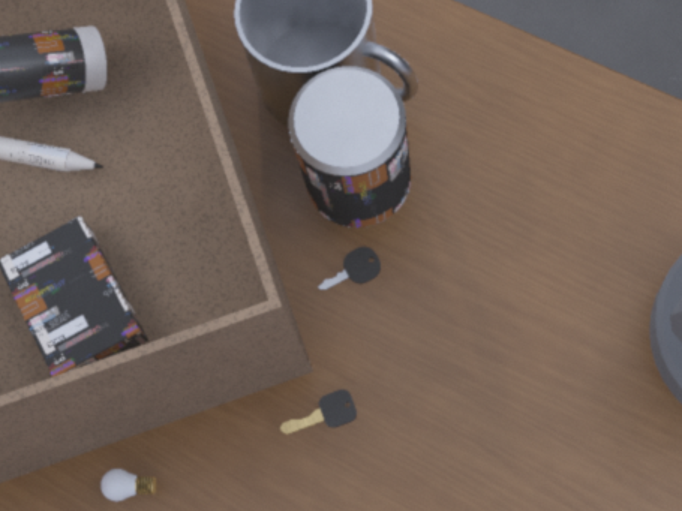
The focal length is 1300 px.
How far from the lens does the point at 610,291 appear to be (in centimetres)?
88.0

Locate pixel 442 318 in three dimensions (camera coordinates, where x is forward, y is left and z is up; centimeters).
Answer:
(88.4, -6.9, -4.3)

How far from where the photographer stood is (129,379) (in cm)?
75.2

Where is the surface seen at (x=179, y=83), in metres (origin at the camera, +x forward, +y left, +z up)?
(0.951, 0.119, 0.126)

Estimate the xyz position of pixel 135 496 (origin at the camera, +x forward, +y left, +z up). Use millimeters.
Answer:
(865, 138, -162)

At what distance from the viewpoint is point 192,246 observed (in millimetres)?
912

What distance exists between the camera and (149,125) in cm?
94.3

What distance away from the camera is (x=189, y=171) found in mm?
929

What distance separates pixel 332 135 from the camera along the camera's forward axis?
812 mm

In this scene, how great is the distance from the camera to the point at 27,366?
0.896 metres

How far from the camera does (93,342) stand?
86.8 centimetres

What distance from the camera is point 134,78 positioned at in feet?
3.134
